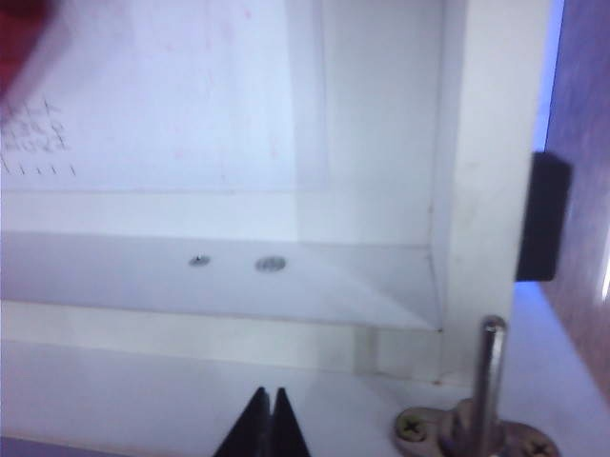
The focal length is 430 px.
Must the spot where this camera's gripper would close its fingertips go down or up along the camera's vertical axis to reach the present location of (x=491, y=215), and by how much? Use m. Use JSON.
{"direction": "up", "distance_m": 0.040}

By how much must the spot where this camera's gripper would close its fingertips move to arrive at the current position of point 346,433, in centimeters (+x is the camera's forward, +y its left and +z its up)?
(3.8, -2.0, -2.7)

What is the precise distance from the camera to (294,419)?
3.30 inches

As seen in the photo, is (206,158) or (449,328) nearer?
(449,328)

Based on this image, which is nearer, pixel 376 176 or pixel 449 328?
pixel 449 328

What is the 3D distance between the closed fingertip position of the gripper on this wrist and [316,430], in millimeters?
50

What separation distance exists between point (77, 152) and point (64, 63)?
39mm

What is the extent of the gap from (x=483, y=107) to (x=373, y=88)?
0.065m

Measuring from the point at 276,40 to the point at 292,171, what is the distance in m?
0.052

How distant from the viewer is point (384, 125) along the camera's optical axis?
0.569ft

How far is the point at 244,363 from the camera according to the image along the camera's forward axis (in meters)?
0.164

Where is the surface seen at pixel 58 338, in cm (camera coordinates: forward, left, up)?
(18.1, 10.5, -4.6)

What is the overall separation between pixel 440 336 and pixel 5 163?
214mm

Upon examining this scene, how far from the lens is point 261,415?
0.284ft

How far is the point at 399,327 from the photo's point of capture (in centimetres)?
14.3

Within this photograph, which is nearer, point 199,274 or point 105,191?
point 199,274

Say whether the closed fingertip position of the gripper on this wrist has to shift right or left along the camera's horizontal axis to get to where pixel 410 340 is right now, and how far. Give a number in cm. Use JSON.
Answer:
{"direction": "right", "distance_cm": 4.2}

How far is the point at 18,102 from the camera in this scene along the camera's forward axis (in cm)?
19.5

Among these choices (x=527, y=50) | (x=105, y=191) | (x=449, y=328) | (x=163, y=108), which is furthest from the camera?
(x=105, y=191)

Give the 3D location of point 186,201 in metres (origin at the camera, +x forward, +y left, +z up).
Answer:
(0.202, 0.058, 0.012)

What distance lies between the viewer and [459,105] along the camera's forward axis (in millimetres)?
113

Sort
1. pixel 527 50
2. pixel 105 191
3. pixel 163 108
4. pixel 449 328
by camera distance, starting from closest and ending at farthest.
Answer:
1. pixel 527 50
2. pixel 449 328
3. pixel 163 108
4. pixel 105 191

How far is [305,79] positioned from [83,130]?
10.4cm

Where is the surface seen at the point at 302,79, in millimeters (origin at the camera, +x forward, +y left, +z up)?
(170, 3, 58)

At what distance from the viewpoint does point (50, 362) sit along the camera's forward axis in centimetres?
17.3

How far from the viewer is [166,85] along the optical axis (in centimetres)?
17.9

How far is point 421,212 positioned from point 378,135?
3.8 cm
